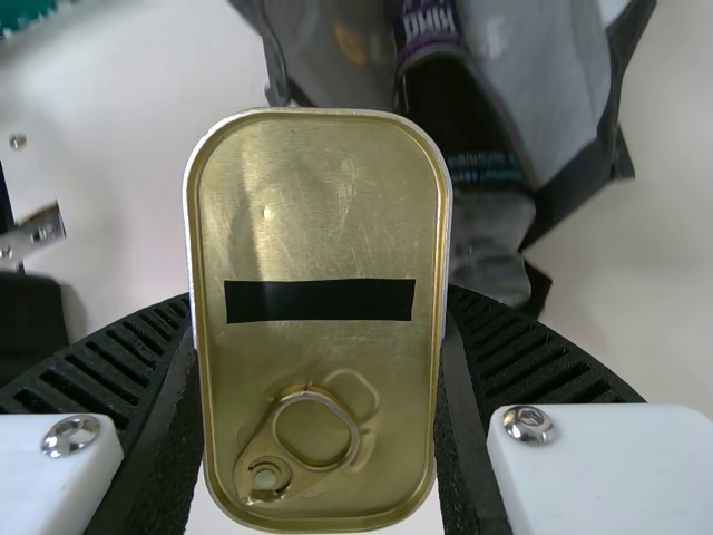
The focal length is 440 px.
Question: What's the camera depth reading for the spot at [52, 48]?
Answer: 43.0 centimetres.

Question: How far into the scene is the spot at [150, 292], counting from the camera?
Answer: 31.8 centimetres.

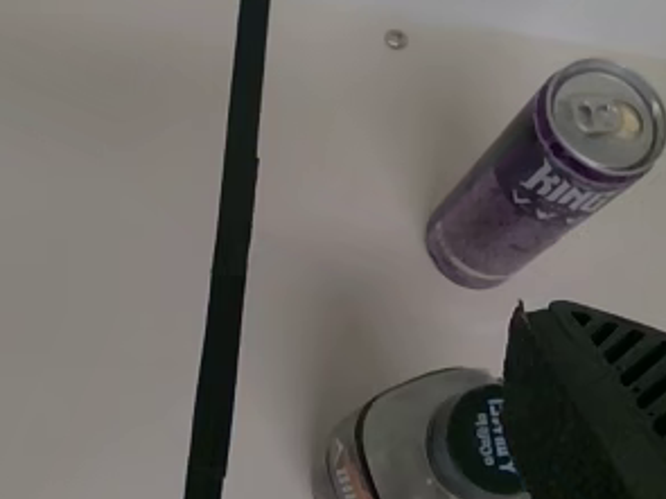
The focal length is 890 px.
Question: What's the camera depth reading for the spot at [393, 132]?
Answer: 52.9 centimetres.

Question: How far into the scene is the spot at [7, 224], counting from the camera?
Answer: 45.7 centimetres.

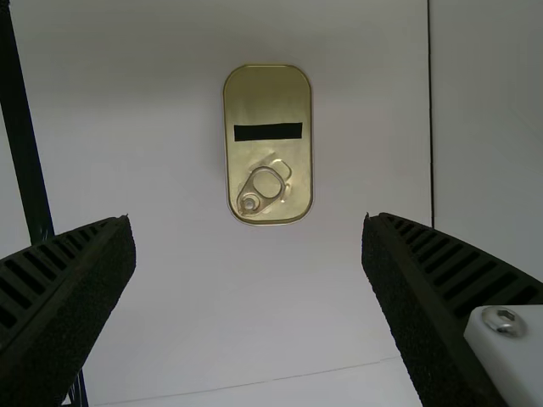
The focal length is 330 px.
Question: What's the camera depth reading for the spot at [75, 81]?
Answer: 23.8 centimetres.

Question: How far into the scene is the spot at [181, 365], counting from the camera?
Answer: 27.7 centimetres.

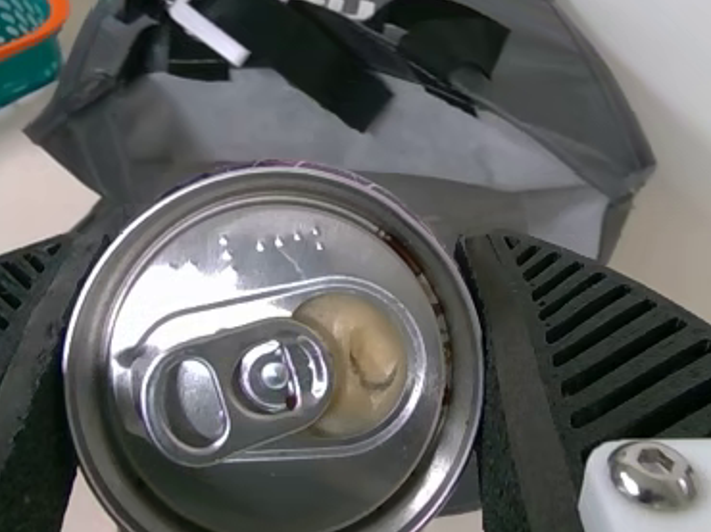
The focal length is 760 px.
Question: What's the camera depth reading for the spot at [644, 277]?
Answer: 56.0 centimetres.

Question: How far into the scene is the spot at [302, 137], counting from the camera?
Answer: 33.7 centimetres.

